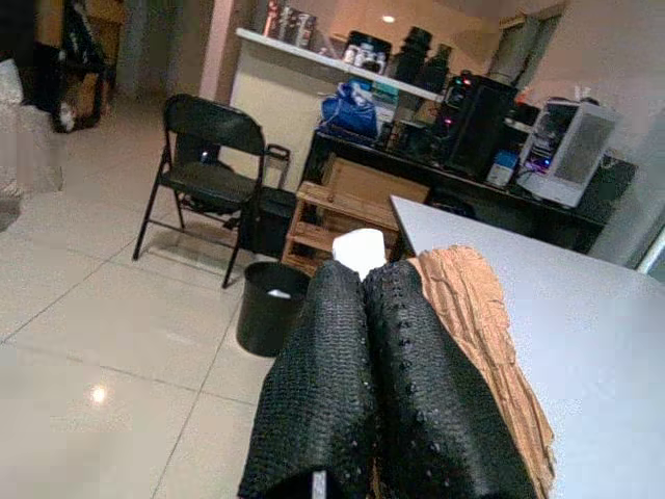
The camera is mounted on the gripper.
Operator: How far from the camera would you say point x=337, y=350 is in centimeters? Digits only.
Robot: 6.5
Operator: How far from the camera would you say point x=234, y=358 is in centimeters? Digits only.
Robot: 132.9
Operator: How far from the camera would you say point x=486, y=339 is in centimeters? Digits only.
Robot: 10.0
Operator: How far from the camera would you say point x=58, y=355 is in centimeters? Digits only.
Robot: 113.5
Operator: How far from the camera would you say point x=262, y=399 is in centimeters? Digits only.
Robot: 6.7
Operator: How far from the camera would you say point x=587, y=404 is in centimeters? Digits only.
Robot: 41.0
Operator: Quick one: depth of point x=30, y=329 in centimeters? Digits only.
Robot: 118.4
